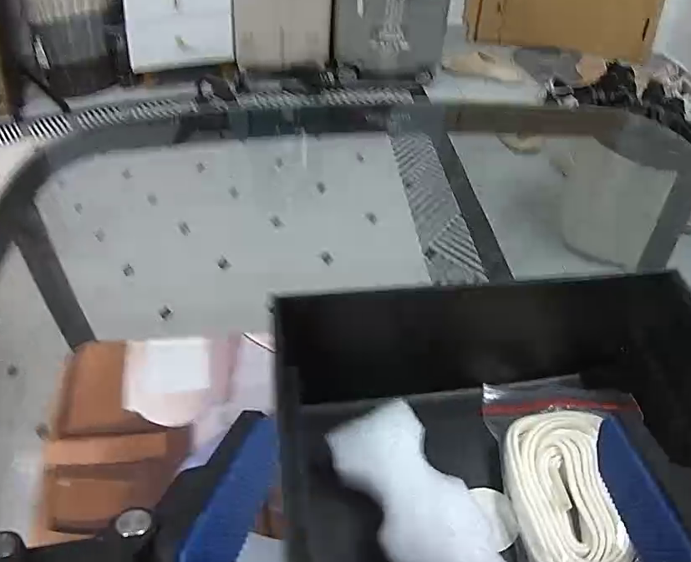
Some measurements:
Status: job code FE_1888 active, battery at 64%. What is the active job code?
The active job code is FE_1888.
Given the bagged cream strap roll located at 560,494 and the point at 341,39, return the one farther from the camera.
the point at 341,39
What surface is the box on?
The box is on a glass table with a dark border.
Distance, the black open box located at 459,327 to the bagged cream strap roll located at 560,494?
8.1 centimetres
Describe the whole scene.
A gripper with blue fingers is above a glass table holding an open black box. Inside the box are a crumpled white piece of material and a coiled cream strap with a clear red-edged bag. Brown and pink items lie to the left, and a tiled floor with furniture is visible beyond.
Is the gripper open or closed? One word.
Open
